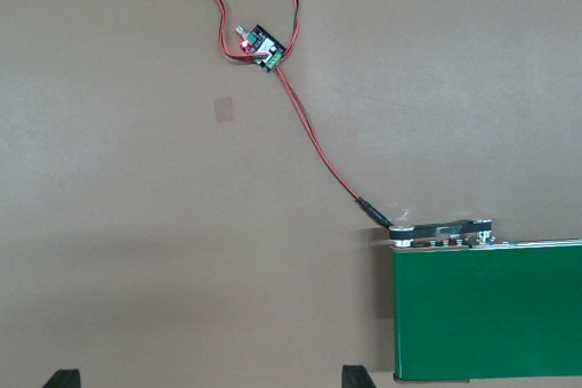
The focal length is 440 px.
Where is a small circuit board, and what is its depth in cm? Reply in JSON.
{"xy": [257, 40], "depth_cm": 53.4}
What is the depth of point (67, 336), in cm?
60.0
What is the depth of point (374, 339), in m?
0.57
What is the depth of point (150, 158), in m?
0.57
